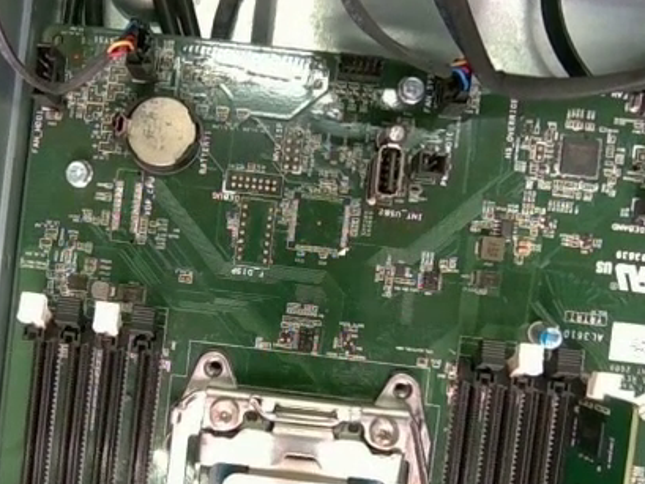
In this image, the depth of the spot at (289, 476) is roughly 173 millimetres.
The depth at the circuit board at (279, 316) is 183 millimetres.
The estimated depth of the spot at (270, 207) from the camera is 185 millimetres.
From the viewpoint of this photo, the cpu cover at (287, 434) is 174 millimetres away.
The z-distance from the camera to the spot at (283, 104) is 187 millimetres.
Looking through the camera, the spot at (207, 420) is about 175 millimetres away.
